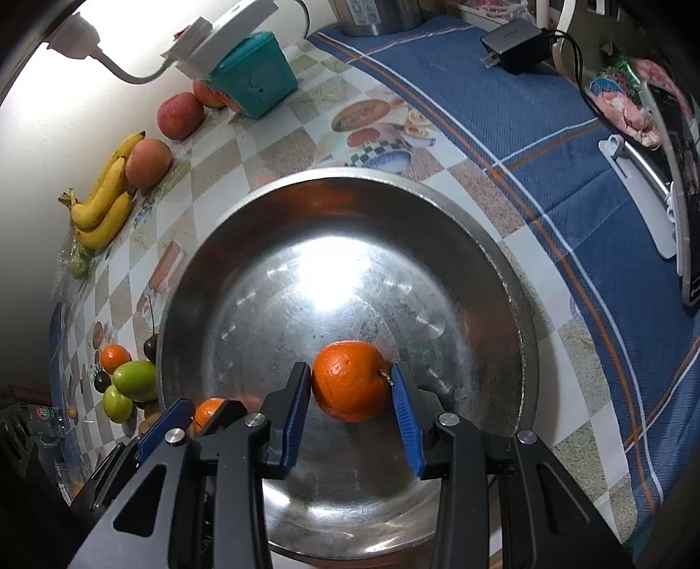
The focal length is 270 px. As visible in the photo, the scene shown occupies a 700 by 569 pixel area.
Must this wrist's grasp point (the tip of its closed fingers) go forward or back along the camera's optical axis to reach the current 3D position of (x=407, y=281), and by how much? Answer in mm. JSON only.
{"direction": "forward", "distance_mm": 21}

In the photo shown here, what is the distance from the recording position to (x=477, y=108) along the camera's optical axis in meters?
0.161

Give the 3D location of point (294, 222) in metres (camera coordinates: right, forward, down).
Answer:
(-0.036, 0.170, -0.052)

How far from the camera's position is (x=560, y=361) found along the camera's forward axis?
0.371 ft

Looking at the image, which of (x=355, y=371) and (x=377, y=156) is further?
(x=377, y=156)

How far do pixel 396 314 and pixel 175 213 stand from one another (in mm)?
257

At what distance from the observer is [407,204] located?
13.2 centimetres

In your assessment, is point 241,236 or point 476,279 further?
point 241,236

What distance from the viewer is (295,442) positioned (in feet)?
0.251

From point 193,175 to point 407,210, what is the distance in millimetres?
253

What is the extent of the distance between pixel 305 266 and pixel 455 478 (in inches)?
5.85

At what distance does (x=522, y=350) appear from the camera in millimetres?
96

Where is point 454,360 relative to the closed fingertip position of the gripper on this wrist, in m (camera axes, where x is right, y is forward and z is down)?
(0.055, 0.004, -0.005)

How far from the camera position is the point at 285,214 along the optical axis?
16.7 centimetres

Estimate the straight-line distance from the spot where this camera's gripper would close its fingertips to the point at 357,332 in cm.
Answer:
3.1

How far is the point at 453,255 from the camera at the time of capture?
128mm

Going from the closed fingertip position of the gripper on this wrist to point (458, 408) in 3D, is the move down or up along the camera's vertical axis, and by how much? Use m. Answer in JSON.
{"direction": "down", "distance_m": 0.020}

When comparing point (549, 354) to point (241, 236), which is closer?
point (549, 354)

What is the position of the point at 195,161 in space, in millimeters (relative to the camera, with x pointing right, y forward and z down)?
(-185, 253, -168)

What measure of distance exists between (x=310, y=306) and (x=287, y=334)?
2.4 cm

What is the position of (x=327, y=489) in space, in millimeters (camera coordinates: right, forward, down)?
(-13, 138, 118)

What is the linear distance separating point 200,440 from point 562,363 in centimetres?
17.4

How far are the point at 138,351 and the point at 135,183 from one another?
0.227 m

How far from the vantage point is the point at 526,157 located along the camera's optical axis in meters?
0.142

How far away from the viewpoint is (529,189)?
0.138 metres
